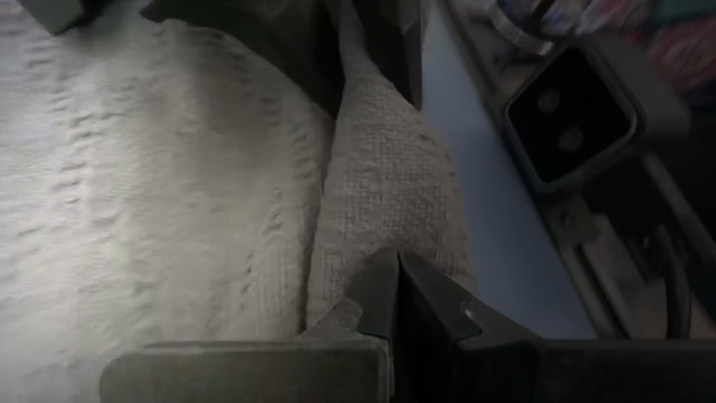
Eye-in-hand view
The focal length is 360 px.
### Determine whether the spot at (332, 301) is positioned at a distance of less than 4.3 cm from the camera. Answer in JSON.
{"estimate": false}

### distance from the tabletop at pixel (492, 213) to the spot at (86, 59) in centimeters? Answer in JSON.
{"estimate_cm": 18.0}

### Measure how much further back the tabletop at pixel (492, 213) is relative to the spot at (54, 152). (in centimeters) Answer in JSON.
{"estimate_cm": 3.9}

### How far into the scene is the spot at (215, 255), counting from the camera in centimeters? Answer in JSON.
{"estimate_cm": 11.7}

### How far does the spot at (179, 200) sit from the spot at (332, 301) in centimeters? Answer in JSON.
{"estimate_cm": 6.5}

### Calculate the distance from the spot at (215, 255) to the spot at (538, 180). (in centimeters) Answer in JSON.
{"estimate_cm": 14.3}

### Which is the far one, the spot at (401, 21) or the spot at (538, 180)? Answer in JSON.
{"estimate": "spot at (538, 180)"}

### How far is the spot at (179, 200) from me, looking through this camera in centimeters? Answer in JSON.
{"estimate_cm": 12.3}

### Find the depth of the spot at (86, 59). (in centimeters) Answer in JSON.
{"estimate_cm": 14.2}

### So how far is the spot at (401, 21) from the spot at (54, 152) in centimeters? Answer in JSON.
{"estimate_cm": 12.6}

